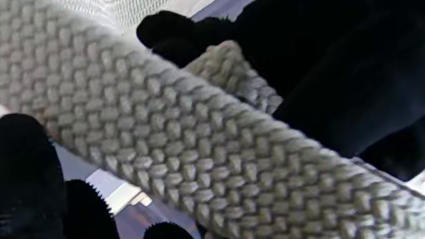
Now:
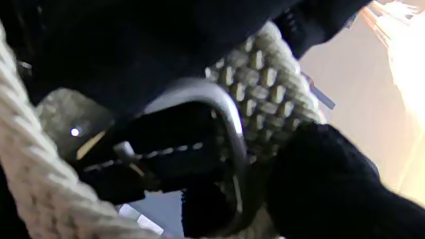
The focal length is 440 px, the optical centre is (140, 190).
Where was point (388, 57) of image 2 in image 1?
hidden
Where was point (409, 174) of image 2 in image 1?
out of view
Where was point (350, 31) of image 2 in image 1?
hidden
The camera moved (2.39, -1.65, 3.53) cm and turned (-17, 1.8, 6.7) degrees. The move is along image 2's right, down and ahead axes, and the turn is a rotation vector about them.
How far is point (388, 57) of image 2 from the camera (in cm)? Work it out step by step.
In image 1: hidden, so can't triangulate
Depth by eye: about 50.6 cm
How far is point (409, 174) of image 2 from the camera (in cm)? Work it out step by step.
In image 1: out of view, so can't triangulate
Depth by eye: about 47.7 cm
